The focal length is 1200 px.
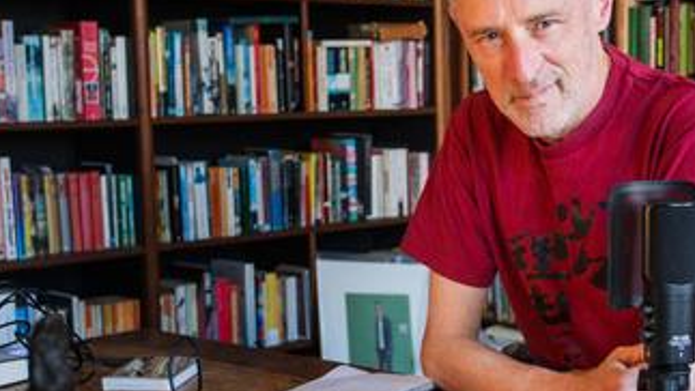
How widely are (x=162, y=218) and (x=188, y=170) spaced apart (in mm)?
151

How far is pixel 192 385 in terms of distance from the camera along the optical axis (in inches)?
62.1

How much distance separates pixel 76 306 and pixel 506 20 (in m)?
1.98

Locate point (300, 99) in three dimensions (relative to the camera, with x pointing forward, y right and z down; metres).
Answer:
(3.64, -0.14, -0.29)

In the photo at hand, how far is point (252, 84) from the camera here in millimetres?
3550

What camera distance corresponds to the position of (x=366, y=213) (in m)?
3.83

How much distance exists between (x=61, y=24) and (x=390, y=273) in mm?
1090

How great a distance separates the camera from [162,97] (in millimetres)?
3359

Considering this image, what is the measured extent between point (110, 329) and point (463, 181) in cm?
172

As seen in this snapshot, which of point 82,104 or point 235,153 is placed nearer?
point 82,104

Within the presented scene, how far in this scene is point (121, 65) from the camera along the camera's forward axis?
10.7 ft

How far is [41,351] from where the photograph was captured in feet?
2.16

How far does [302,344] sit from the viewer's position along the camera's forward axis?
371 centimetres

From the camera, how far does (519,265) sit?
1.73 metres

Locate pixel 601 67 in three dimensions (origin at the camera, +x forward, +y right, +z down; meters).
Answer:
(1.68, 0.36, -0.18)

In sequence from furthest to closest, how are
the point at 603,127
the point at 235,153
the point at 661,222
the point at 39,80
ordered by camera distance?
the point at 235,153 → the point at 39,80 → the point at 603,127 → the point at 661,222

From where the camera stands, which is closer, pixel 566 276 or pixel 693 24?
pixel 566 276

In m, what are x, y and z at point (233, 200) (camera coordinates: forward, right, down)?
(3.53, -0.33, 0.02)

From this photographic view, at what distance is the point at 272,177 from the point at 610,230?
2.52m

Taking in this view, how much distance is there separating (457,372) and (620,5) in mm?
2248

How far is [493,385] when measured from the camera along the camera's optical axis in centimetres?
145

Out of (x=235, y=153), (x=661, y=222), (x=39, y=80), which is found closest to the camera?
(x=661, y=222)

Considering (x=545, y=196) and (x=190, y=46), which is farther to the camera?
(x=190, y=46)
